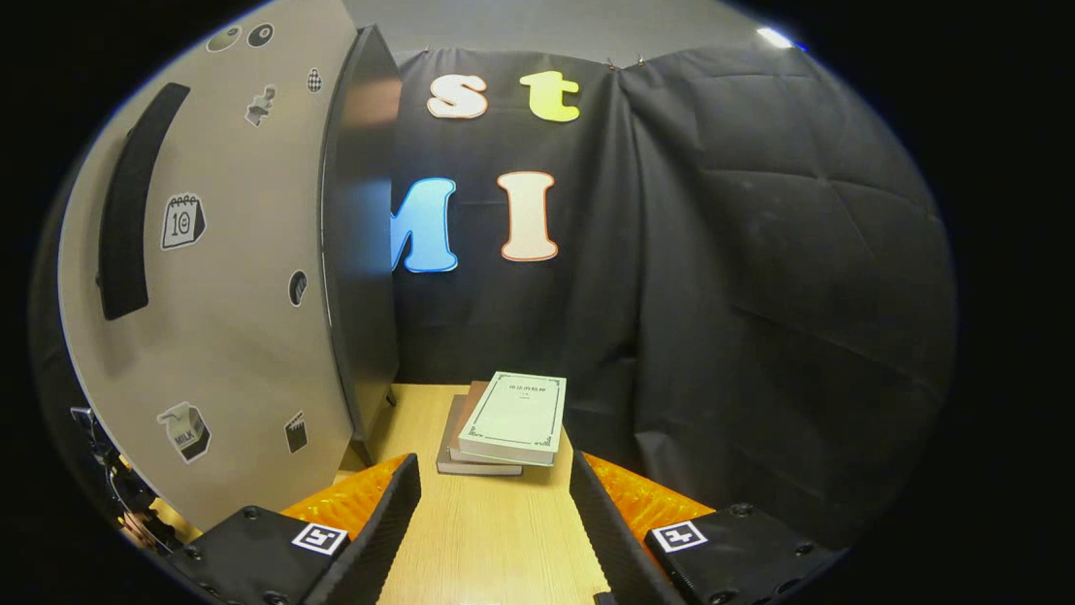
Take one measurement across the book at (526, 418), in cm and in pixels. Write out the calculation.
Actual span ≈ 16.1 cm
Edge pixels: (473, 414), (561, 422)
Span in the image = √((561 - 473)² + (422 - 414)²) = 88 px
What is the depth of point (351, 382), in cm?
42.4
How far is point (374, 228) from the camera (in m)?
0.53
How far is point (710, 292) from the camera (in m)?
0.59
